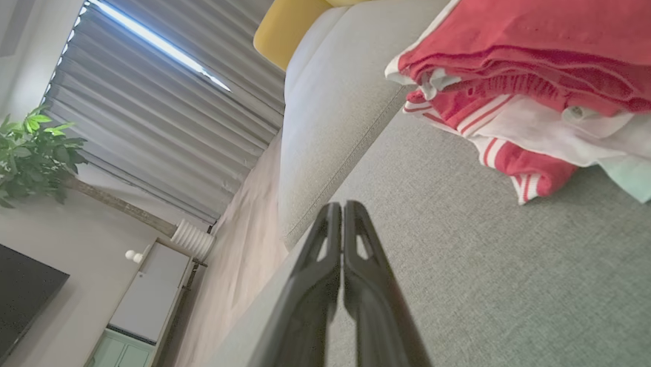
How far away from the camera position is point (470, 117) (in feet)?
0.804

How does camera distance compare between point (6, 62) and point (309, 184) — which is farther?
point (6, 62)

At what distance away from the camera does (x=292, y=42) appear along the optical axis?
8.781ft

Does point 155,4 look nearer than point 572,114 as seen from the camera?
No

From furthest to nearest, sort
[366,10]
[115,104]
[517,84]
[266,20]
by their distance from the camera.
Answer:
[115,104]
[266,20]
[366,10]
[517,84]

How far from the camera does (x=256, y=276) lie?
185.5 cm

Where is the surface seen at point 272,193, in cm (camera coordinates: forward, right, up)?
(255.8, -36.9, -7.2)

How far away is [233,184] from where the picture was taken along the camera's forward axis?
4.016 metres

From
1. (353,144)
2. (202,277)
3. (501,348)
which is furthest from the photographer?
(202,277)

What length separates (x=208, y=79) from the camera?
140.34 inches

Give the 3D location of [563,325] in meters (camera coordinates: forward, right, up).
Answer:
(0.145, 0.098, -0.058)

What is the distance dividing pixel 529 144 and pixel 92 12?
4.054 meters

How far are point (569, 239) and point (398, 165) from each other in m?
0.179

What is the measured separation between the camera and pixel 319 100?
87.3 centimetres

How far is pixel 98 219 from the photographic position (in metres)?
3.294

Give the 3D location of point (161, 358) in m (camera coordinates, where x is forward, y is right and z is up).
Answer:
(2.736, -1.217, -1.303)

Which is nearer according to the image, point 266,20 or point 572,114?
point 572,114

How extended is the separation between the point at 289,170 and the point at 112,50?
3420 mm

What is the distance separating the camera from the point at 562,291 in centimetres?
15.1

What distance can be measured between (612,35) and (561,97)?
38mm

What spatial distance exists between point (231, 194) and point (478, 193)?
3.997 m

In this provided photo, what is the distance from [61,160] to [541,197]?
3.650 metres

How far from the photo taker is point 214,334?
6.411 feet
